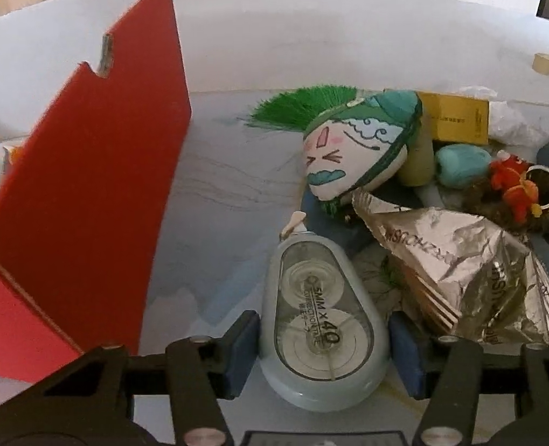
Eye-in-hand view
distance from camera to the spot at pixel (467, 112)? 22.0cm.
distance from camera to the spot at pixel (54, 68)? 24.9cm.
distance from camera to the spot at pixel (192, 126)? 27.9cm.
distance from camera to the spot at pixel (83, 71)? 13.2cm.
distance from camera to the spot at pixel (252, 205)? 22.5cm.
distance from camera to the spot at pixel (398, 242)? 15.7cm.
